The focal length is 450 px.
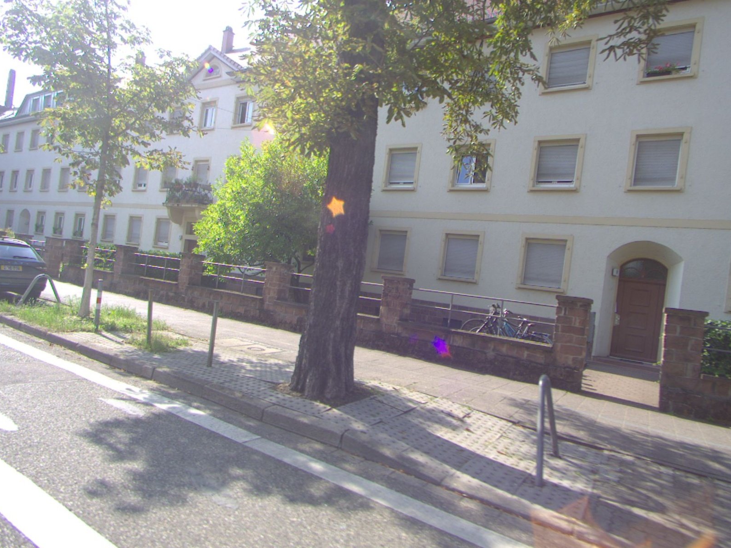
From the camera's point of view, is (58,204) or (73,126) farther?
(58,204)

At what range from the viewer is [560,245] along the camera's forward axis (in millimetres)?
13847

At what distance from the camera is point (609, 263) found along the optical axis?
1306 centimetres

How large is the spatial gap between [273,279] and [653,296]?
10.8 metres

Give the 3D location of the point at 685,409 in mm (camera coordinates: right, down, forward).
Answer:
(4905, 2006, 6815)

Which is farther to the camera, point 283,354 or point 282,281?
point 282,281

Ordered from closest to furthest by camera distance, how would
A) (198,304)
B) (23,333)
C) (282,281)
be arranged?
(23,333) → (282,281) → (198,304)

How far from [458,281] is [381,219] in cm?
388

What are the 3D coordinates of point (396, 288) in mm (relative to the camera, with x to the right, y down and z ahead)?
(674, 314, 9785)

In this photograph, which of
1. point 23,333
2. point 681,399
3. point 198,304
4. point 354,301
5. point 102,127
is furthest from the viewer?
point 198,304

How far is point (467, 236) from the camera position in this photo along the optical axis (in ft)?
50.6

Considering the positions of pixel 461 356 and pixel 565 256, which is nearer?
pixel 461 356

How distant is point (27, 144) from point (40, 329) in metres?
35.4

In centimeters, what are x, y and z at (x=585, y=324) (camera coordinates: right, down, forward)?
(380, 84, 774)

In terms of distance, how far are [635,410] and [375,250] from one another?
11.3m

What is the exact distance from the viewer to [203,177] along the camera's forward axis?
2337 cm

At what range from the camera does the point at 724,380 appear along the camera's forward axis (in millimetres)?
6610

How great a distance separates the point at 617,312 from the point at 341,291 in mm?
11421

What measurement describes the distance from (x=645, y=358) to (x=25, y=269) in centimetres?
1656

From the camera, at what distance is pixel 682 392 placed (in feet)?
22.5

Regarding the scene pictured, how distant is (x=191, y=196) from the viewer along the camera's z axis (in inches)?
920

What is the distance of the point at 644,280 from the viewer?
42.8 feet

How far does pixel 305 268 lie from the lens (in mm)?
17424
